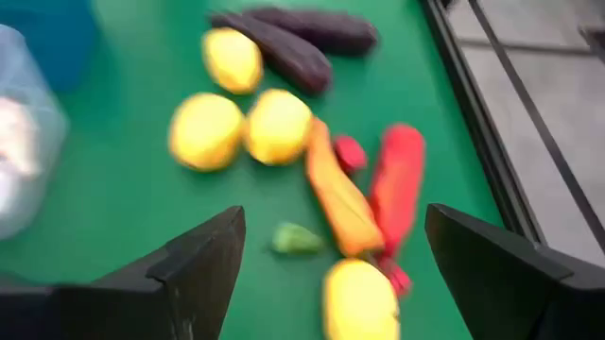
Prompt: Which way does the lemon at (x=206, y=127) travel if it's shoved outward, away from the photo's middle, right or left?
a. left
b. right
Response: a. left

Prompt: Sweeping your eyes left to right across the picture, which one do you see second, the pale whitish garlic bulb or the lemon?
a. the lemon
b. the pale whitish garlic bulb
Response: a. the lemon

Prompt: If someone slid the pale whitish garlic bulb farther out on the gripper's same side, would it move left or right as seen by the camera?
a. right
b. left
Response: b. left

